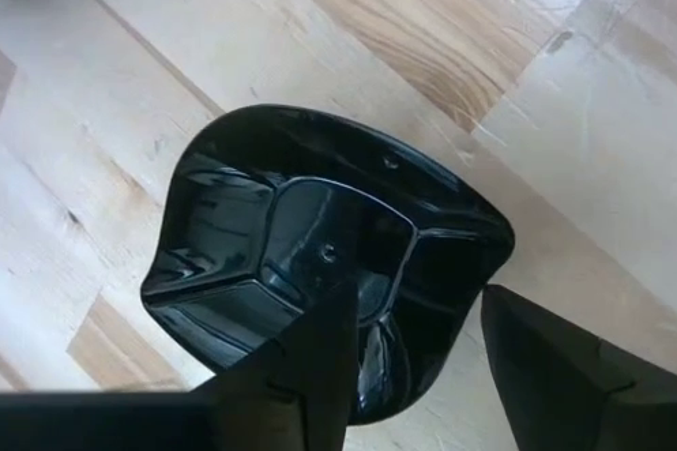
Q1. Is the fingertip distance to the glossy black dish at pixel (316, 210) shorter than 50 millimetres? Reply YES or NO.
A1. YES

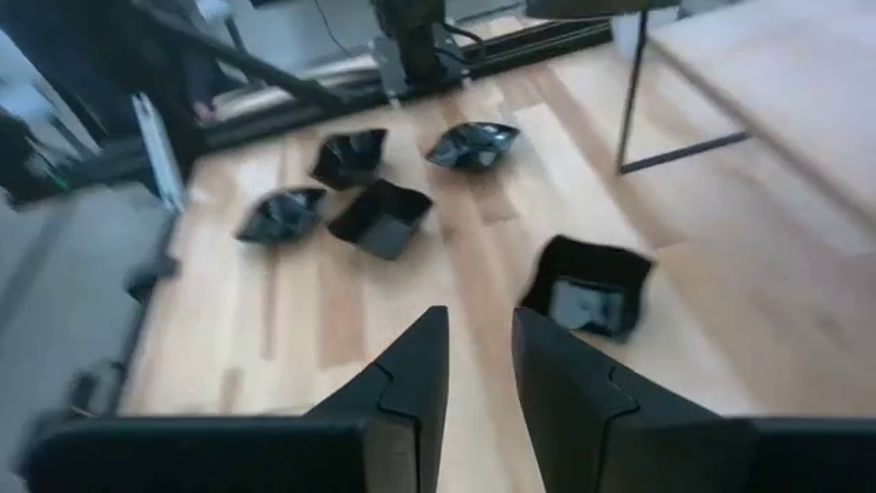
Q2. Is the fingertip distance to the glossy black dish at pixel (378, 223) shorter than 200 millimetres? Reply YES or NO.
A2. NO

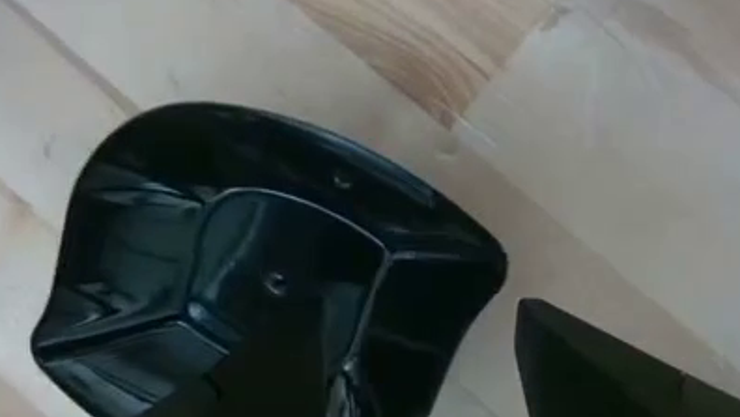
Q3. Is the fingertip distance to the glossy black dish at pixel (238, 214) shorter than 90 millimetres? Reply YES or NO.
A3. YES

